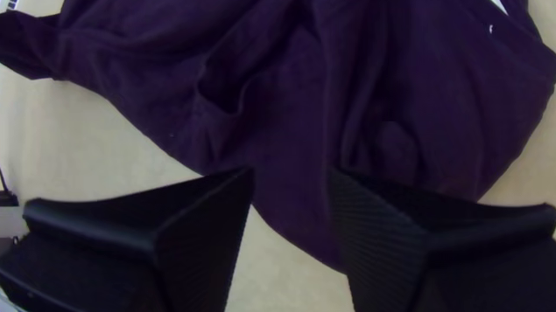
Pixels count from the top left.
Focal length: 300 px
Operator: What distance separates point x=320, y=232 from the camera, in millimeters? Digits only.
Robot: 167
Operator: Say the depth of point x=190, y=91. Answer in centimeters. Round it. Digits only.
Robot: 20
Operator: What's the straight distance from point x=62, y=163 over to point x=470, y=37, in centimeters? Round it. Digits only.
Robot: 40
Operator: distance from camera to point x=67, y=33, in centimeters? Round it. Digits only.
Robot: 22
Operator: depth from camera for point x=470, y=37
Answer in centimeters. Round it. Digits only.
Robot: 12
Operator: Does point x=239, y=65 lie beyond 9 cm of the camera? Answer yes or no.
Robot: Yes.
